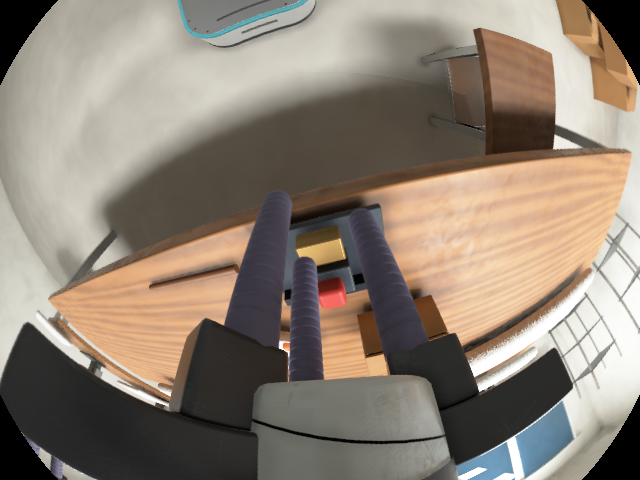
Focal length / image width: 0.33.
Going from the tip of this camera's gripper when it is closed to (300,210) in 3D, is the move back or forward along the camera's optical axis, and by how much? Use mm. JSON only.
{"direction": "forward", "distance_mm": 145}

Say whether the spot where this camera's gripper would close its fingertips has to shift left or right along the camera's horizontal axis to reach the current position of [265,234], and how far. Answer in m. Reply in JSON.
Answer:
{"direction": "left", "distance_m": 0.018}

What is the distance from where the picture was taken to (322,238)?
24.7cm

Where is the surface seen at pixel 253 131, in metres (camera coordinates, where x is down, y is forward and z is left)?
(-0.512, 0.890, 0.314)

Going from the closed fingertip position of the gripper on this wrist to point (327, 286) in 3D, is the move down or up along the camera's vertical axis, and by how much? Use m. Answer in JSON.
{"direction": "down", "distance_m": 0.063}

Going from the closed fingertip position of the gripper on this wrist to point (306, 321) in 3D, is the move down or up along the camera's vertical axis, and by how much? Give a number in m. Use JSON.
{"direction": "down", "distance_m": 0.051}

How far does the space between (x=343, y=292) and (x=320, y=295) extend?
27 mm

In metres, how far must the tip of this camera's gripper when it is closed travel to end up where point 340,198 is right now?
0.149

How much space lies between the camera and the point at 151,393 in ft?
5.762

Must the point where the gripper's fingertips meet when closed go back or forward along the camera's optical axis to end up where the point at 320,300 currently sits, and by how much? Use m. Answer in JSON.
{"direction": "forward", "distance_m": 0.104}

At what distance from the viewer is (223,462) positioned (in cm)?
1.9

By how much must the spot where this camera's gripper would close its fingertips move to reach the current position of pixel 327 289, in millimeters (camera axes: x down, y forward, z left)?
(66, 102, -12)

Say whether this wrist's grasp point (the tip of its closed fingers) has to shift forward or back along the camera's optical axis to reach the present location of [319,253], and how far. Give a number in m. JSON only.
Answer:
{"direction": "forward", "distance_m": 0.111}

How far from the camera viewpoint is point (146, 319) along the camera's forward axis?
1.498 ft

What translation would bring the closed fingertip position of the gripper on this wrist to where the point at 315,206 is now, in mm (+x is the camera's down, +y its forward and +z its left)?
(-36, 143, 2)

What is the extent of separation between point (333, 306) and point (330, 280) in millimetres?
33

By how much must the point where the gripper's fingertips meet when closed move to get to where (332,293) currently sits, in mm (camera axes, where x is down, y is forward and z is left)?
(70, 99, -18)

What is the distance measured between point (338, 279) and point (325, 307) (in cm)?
3.9

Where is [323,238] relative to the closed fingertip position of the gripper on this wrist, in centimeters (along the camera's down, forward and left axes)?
(0.7, 10.6, -0.8)

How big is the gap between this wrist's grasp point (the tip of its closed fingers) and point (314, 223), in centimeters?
12.3
